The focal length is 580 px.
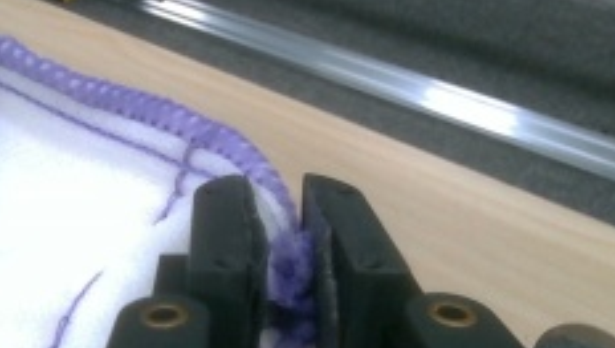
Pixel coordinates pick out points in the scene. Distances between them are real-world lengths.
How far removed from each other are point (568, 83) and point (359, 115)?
41.3 centimetres

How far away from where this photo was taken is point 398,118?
117.5cm

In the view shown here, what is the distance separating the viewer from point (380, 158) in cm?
35.0

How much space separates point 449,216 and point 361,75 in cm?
91.4

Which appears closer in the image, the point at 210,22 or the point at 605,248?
the point at 605,248

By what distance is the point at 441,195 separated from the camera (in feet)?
1.105

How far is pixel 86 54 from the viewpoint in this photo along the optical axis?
1.301 ft

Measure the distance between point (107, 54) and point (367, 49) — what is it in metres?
0.936

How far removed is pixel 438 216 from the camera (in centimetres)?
32.9

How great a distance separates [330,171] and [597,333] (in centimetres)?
15.4

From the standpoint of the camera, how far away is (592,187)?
43.01 inches

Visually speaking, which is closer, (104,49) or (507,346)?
(507,346)

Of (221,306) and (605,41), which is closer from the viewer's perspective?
(221,306)

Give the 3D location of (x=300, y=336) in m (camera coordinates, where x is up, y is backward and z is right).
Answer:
(-0.025, -0.089, -0.001)

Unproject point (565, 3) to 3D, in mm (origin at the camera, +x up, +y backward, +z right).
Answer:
(368, -1354, 552)

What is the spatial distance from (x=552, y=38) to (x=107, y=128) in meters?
1.325

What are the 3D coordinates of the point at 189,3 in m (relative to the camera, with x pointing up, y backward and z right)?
(0.403, -1.347, -0.282)

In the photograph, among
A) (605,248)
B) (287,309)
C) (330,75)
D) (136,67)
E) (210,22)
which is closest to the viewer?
(287,309)

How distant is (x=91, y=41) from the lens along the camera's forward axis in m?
0.404

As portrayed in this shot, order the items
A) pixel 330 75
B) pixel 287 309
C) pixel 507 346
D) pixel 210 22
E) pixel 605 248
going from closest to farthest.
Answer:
1. pixel 507 346
2. pixel 287 309
3. pixel 605 248
4. pixel 330 75
5. pixel 210 22

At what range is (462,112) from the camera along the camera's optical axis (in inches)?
45.70

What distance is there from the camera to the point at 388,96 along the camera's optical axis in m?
1.192

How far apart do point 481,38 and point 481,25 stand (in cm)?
4.2
